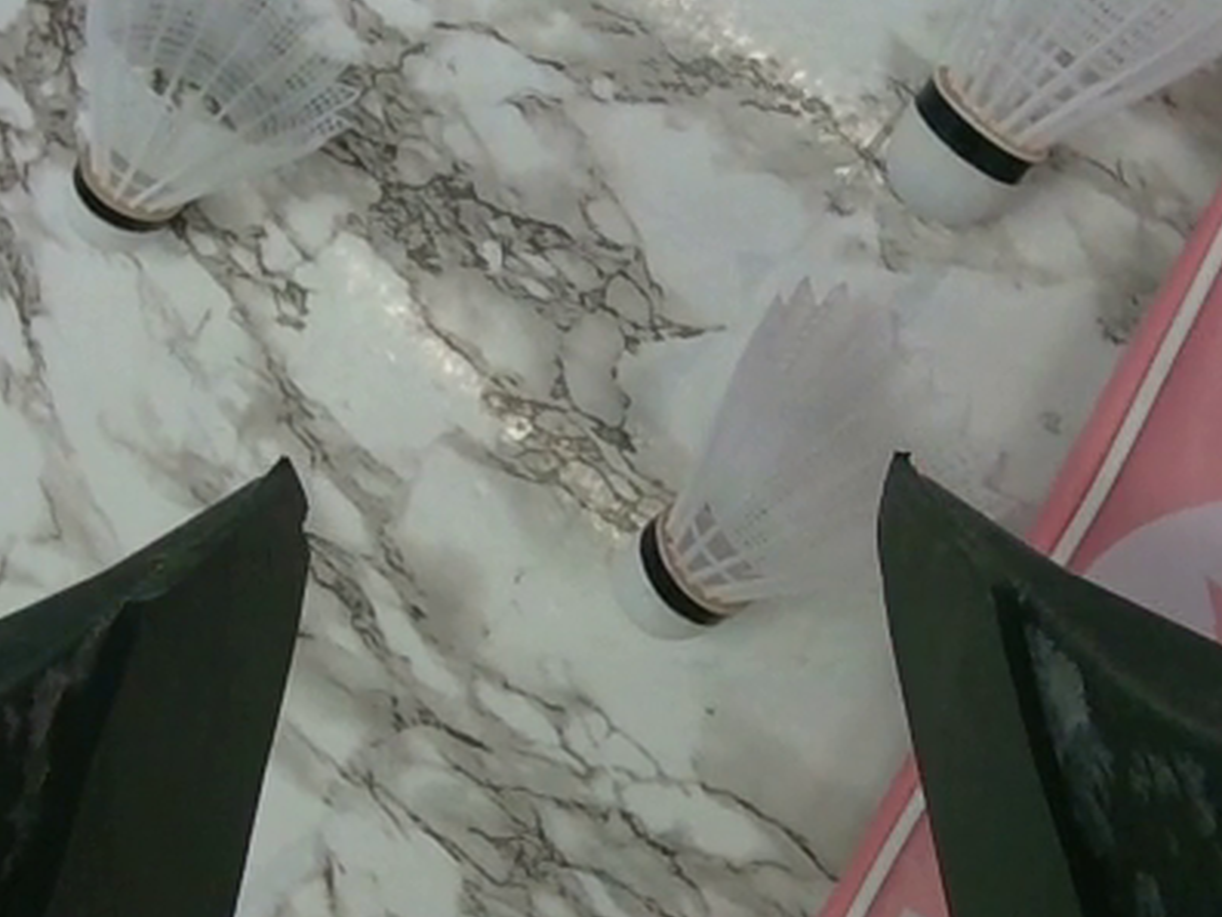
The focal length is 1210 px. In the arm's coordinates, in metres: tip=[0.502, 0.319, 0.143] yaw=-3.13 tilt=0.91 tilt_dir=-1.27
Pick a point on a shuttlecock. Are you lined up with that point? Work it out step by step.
Shuttlecock: pixel (761, 460)
Going straight down, the gripper lands at: (801, 419)
Error right in the image: about -0.009 m
Error up in the image: about -0.009 m
Image right, in the arm's axes = (cos(yaw), sin(yaw)) = (cos(-3.13), sin(-3.13)) = (-1.000, -0.012)
Image up, in the arm's axes = (-sin(yaw), cos(yaw)) = (0.012, -1.000)
Move = error right * image right + error up * image up = -0.009 * (-1.000, -0.012) + (-0.009) * (0.012, -1.000) = (0.009, 0.009) m
Goal = tip + move = (0.502, 0.319) + (0.009, 0.009) = (0.511, 0.328) m
Distance to move = sqrt(0.009^2 + 0.009^2) = 0.013 m
Lined up (within 0.02 m)? 0.013 < 0.02, so yes
